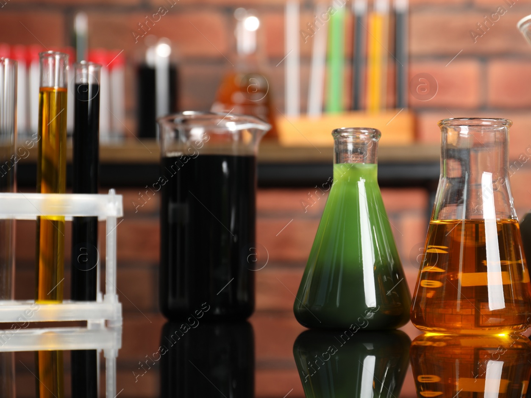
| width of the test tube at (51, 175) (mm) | 17 |
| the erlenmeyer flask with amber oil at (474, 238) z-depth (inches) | 22.7 |
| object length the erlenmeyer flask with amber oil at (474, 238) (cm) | 13.5 |
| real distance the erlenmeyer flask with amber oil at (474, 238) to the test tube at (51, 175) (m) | 0.279 |
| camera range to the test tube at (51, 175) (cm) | 60.6 |
